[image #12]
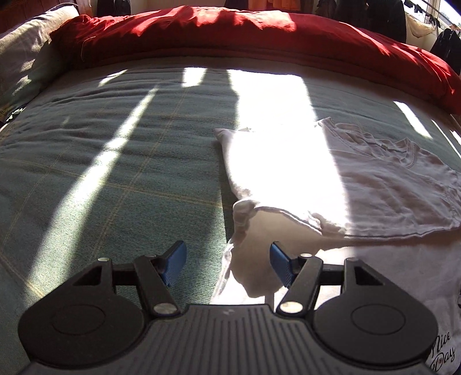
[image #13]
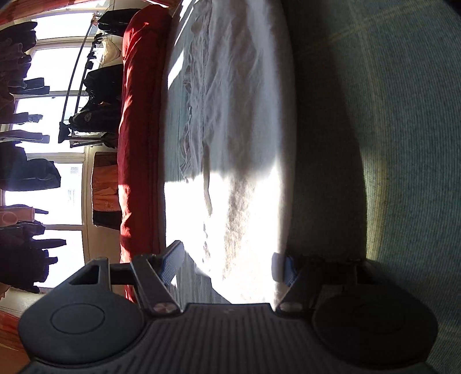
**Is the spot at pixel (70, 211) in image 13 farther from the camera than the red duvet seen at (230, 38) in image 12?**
Yes.

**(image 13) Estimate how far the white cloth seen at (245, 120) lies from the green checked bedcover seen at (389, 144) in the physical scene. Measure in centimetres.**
Approximately 11.5 centimetres.

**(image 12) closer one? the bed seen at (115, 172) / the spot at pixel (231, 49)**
The bed seen at (115, 172).

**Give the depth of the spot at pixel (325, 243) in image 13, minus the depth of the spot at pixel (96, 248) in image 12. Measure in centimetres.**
-6.0 centimetres.

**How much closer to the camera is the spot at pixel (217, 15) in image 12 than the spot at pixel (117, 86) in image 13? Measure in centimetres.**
129.4 centimetres.

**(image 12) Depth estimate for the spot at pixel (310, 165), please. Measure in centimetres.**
Approximately 24.4 centimetres.

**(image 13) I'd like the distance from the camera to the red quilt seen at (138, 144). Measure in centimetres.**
Approximately 67.0 centimetres.

